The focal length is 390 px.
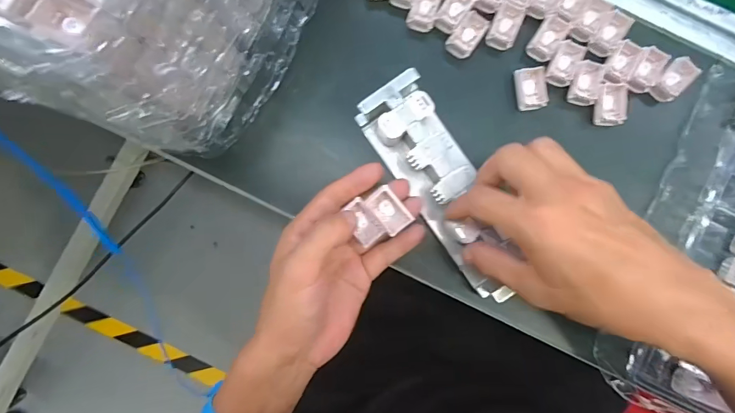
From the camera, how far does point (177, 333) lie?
3.852 ft

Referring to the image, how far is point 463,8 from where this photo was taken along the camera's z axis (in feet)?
1.126

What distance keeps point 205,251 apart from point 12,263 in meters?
0.580

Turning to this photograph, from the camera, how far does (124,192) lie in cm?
95.1

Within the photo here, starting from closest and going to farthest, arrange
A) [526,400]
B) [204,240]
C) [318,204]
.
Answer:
[318,204] < [526,400] < [204,240]

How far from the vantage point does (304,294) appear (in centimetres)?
24.5

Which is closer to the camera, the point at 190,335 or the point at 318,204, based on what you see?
the point at 318,204

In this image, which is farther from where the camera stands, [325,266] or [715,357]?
[325,266]

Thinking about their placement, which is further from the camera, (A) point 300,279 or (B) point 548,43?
(B) point 548,43

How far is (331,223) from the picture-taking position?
0.253 meters

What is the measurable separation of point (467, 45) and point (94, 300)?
117.5 cm

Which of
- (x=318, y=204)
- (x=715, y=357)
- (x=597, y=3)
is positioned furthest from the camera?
(x=597, y=3)

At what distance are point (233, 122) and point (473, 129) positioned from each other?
21.0cm

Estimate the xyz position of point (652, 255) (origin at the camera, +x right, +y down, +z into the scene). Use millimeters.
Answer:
(152, 26, 208)

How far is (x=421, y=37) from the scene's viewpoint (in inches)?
13.79

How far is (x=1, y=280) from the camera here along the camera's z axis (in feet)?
3.659

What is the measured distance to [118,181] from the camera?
0.936 metres

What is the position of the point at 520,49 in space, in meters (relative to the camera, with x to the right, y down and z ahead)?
(0.136, -0.140, 0.345)

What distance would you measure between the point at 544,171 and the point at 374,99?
0.136 m

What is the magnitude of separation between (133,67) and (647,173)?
0.401 meters

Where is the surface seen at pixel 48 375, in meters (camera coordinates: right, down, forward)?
(-0.969, 0.515, 1.183)

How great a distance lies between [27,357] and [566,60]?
4.057 ft

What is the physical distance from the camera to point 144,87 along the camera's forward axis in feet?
0.716
